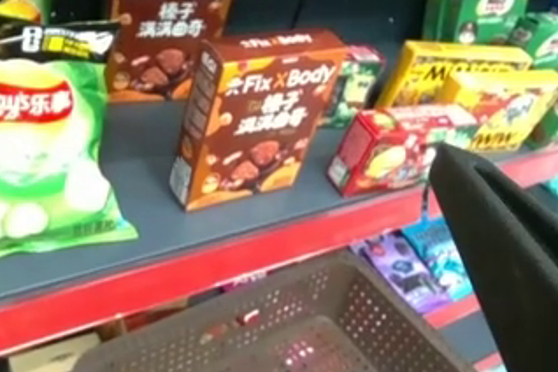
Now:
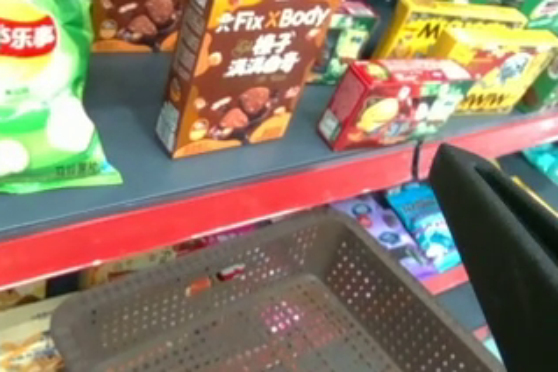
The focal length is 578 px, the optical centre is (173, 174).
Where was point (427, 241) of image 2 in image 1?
[440, 269]
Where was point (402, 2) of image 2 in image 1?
[407, 46]
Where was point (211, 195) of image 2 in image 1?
[224, 246]
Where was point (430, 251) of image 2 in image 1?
[444, 279]
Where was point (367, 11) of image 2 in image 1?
[373, 56]
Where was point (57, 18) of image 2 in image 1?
[73, 83]
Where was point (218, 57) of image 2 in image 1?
[228, 117]
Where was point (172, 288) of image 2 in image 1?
[188, 336]
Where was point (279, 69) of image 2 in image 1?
[288, 124]
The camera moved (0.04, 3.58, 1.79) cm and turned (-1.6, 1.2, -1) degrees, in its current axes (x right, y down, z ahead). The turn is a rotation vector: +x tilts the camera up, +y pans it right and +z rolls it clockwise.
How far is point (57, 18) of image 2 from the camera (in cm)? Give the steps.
Match in image 1: (73, 83)
Lens distortion: small
Corrected for the turn = (73, 83) rotated by (1.6, -1.2, 1) degrees = (62, 64)
Shift in y = 64 − 18 = 46 px
Pixels from centre = 64 − 174 = -110 px
Depth = (focal length × move down − pixels from centre × move ahead) ÷ shift = (578 × 3.58 − (-110) × 1.79) ÷ 46 = (2069.24 − (-196.9)) ÷ 46 = 2266.14 ÷ 46 = 49.3 cm
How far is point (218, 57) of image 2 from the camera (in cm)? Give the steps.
Match in image 1: (228, 117)
Lens distortion: small
Corrected for the turn = (228, 117) rotated by (1.6, -1.2, 1) degrees = (217, 102)
Shift in y = 102 − 57 = 45 px
Pixels from centre = 102 − 174 = -72 px
Depth = (focal length × move down − pixels from centre × move ahead) ÷ shift = (578 × 3.58 − (-72) × 1.79) ÷ 45 = (2069.24 − (-128.88)) ÷ 45 = 2198.12 ÷ 45 = 48.8 cm
